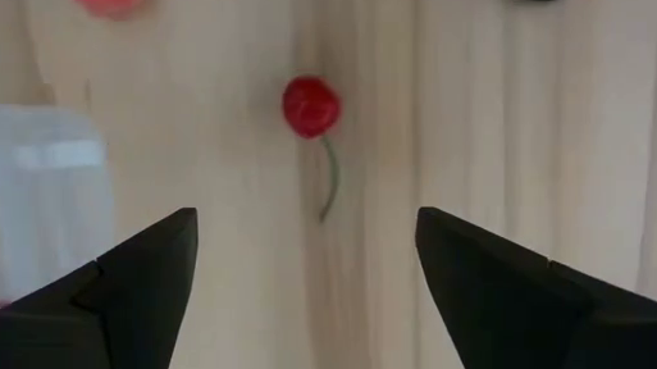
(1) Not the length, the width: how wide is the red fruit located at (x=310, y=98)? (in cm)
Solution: Roughly 2.4 cm.
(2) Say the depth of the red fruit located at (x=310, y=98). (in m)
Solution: About 0.163 m from the camera.
